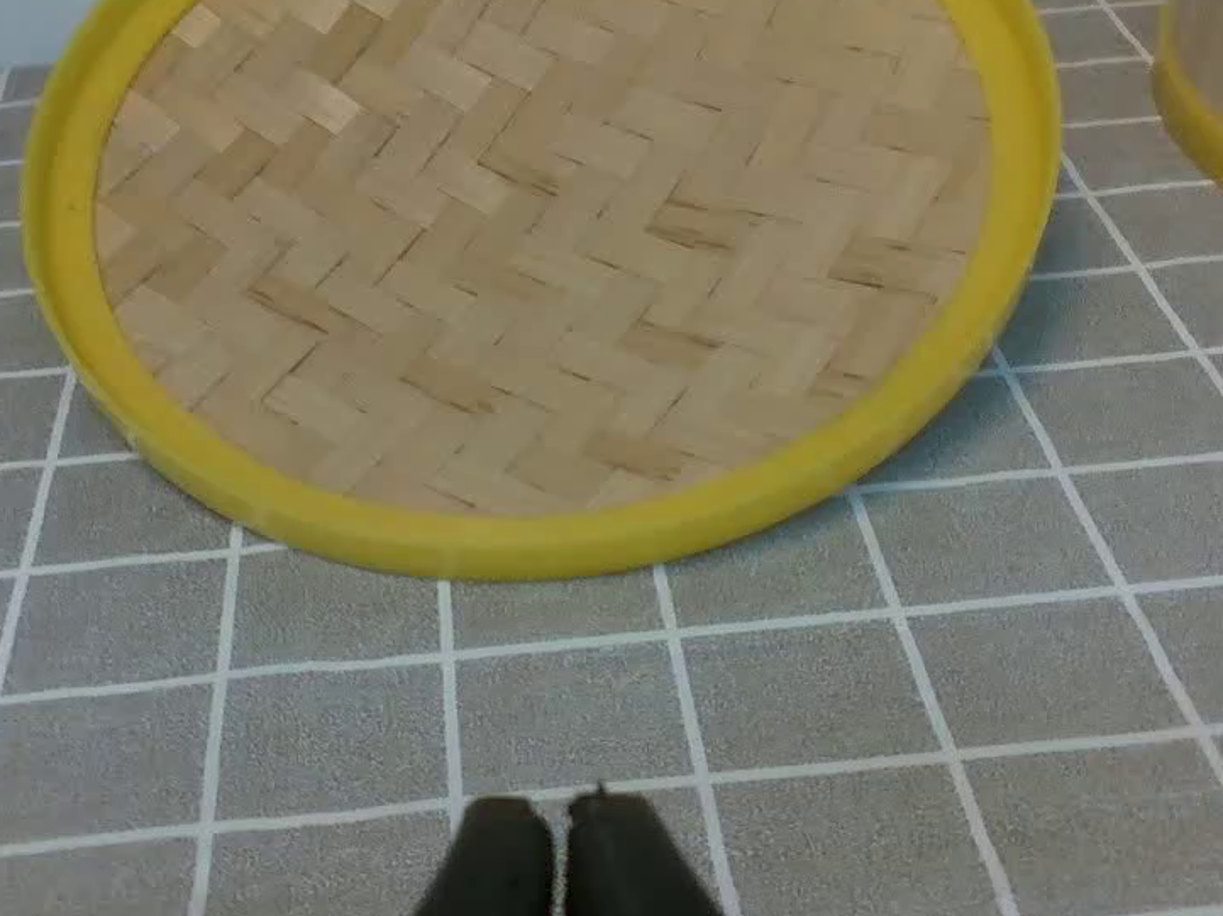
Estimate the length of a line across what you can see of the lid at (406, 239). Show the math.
Physical span ≈ 24.6 cm
Opposite edges: (26, 239), (1040, 239)
Span in pixels = 1040 − 26 = 1014 px
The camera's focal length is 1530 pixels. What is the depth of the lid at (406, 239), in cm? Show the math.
Depth = focal length × physical span / span in pixels = 1530 × 24.6 / 1014 = 37.1 cm
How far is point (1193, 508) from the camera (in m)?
0.341
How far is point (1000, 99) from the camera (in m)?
0.388
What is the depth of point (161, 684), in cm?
31.6
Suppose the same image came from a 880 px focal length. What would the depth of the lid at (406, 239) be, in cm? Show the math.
Depth = focal length × physical span / span in pixels = 880 × 24.6 / 1014 = 21.3 cm
